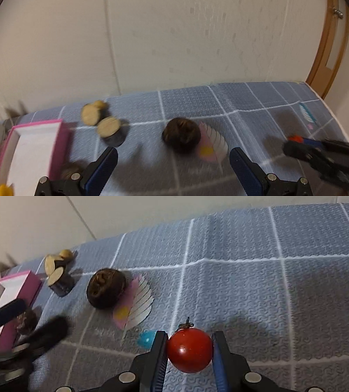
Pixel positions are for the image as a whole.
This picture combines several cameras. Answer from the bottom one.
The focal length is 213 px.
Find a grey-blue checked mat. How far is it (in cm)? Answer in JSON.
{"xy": [314, 280], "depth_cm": 17.4}
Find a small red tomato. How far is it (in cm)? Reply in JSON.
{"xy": [189, 350], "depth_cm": 10.6}
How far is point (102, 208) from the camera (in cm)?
29.2
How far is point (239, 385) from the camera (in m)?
0.074
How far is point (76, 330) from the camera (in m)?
0.218
